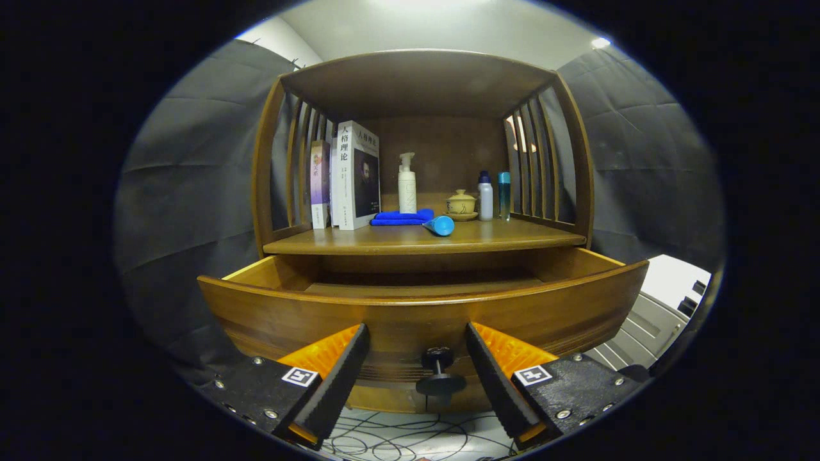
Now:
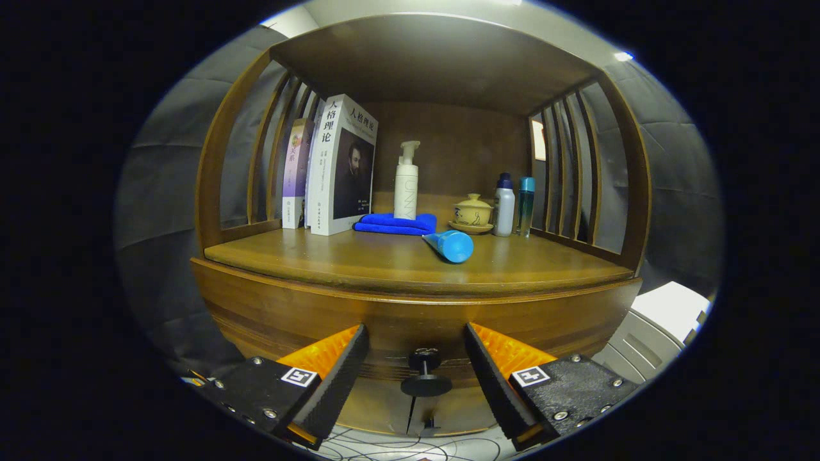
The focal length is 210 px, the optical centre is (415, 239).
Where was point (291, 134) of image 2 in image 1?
[311, 153]
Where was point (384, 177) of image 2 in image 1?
[388, 182]
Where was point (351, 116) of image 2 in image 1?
[359, 137]
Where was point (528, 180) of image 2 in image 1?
[503, 175]
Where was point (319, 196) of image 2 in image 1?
[344, 202]
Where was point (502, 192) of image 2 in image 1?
[482, 186]
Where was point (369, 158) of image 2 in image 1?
[375, 168]
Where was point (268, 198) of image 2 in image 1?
[299, 206]
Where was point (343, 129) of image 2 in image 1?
[355, 149]
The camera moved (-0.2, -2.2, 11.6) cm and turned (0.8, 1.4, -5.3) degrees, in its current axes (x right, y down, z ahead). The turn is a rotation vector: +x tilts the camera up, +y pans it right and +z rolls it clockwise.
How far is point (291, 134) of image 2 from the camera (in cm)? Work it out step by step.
Match in image 1: (311, 153)
Lens distortion: too large to triangulate
Depth ≈ 28.7 cm
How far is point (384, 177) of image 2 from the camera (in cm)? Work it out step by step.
Match in image 1: (388, 182)
Lens distortion: too large to triangulate
Depth ≈ 47.5 cm
